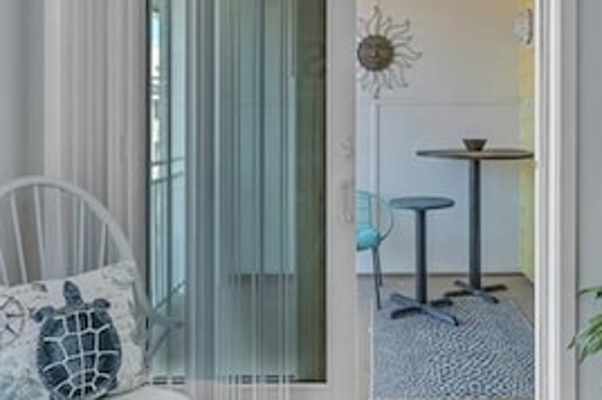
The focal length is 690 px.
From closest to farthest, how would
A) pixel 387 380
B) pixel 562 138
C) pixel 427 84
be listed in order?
pixel 562 138, pixel 387 380, pixel 427 84

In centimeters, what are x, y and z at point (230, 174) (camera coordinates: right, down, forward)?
(-24, -10, 248)

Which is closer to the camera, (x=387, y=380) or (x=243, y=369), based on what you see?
(x=243, y=369)

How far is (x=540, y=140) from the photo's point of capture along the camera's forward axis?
2.51 meters

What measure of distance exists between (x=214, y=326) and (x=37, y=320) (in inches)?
26.4

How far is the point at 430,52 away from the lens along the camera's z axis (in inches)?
197

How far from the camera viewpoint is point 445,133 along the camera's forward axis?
5.06 meters

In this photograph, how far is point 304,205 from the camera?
2563 millimetres

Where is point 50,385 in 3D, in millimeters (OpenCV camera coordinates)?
(-663, 487, 2005)

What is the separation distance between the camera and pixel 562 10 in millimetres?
2286

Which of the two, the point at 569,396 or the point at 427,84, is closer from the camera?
the point at 569,396

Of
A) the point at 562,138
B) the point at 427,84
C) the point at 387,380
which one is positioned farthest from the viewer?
the point at 427,84

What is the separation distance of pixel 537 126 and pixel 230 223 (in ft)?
3.91

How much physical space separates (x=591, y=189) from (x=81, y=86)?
183 centimetres

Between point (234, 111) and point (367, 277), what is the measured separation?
3.03 meters

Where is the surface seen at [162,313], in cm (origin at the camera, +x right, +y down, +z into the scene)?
(-47, 39, 255)

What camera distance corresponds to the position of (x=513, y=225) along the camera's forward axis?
16.6 ft

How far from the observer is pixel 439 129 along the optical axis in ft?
16.6

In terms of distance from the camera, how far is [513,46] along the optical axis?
4.94 meters

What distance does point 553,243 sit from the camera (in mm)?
2415

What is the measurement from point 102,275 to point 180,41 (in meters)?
0.84

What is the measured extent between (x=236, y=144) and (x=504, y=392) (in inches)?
67.2
